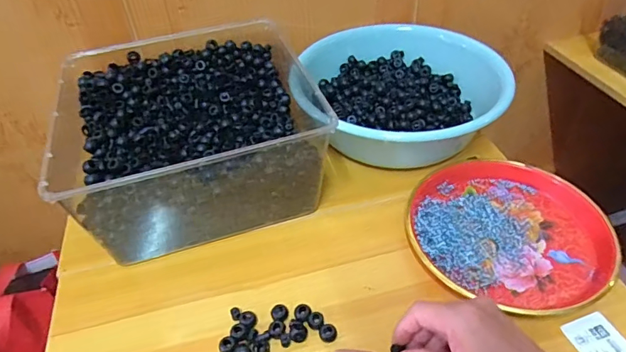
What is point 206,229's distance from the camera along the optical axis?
0.509 m

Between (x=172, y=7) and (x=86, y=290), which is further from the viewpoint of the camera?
(x=172, y=7)

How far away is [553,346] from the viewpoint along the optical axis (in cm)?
43.7

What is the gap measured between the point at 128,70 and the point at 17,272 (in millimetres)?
409

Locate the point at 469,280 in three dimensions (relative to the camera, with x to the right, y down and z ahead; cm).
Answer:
(16.7, 11.1, 47.9)

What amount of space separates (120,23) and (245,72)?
176mm

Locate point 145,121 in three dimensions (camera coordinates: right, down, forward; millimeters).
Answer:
(-215, -70, 575)

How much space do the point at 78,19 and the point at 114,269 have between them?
12.81 inches

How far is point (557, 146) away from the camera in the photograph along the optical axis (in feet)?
3.239

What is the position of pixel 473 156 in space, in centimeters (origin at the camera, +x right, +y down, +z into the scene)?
(22.1, -2.6, 61.7)

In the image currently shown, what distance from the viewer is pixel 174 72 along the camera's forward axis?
0.606 metres

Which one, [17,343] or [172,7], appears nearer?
[172,7]

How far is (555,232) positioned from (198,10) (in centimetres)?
53.4

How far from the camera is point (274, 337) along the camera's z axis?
445 mm

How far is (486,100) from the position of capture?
2.064ft

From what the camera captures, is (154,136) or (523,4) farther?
(523,4)

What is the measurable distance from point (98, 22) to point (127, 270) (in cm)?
32.6

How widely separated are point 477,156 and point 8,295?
2.453 ft

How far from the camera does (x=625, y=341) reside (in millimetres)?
429

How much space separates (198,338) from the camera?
1.502 ft

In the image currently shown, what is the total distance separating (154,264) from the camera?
562 millimetres

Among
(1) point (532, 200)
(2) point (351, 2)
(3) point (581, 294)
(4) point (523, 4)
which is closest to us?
(3) point (581, 294)

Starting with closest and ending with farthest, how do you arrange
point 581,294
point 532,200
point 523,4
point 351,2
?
point 581,294 < point 532,200 < point 351,2 < point 523,4
